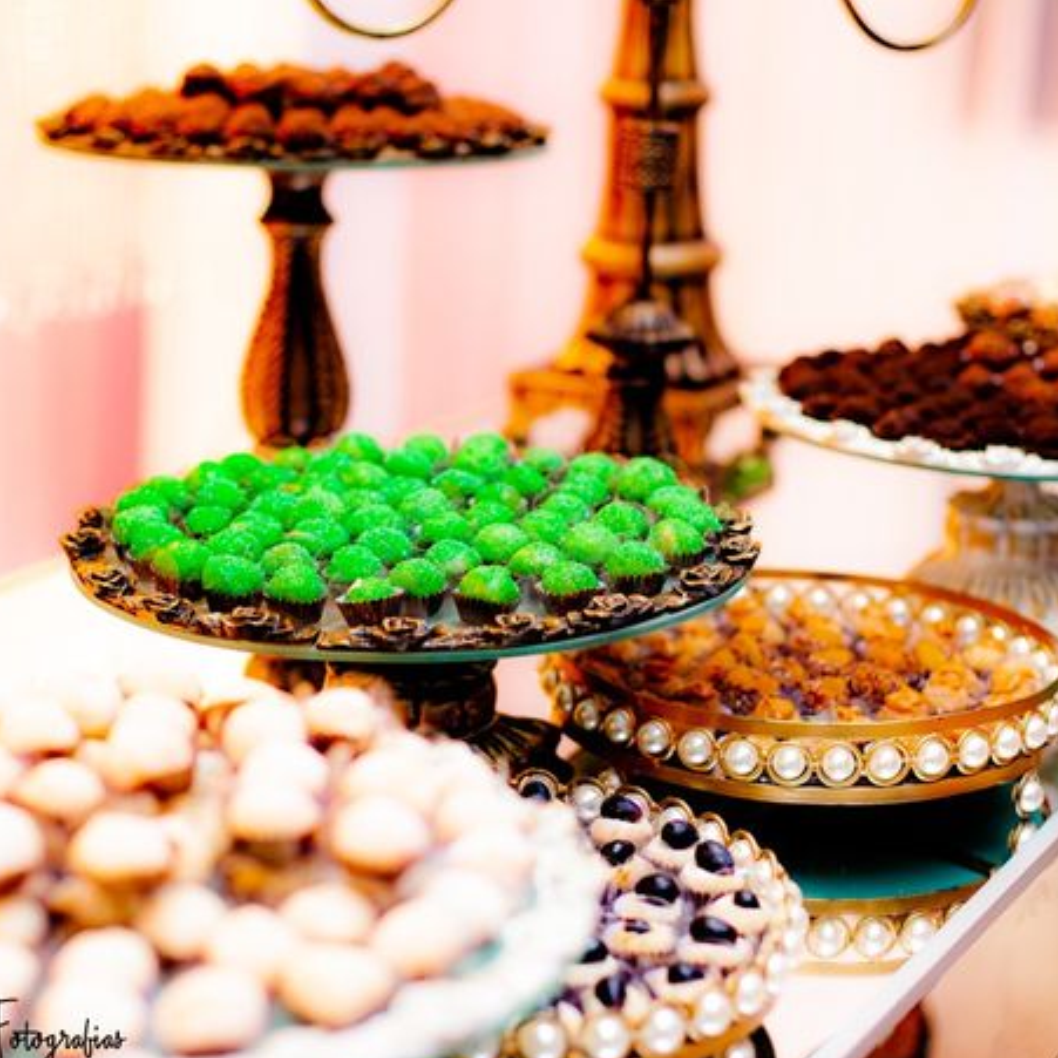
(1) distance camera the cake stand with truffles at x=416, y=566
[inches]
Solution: Seen from the camera, the cake stand with truffles at x=416, y=566 lies at a depth of 57.1 inches.
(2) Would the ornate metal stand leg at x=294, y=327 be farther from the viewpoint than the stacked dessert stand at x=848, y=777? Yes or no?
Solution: Yes.
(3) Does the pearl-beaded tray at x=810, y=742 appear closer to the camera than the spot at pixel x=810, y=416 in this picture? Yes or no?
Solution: Yes.
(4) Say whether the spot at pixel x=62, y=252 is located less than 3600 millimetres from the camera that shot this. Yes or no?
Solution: Yes.
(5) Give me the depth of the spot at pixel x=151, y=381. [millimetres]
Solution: The spot at pixel x=151, y=381 is at a depth of 2532 millimetres.
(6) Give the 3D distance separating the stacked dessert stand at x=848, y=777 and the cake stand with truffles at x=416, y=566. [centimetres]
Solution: Taking depth into account, the stacked dessert stand at x=848, y=777 and the cake stand with truffles at x=416, y=566 are 23.9 centimetres apart.
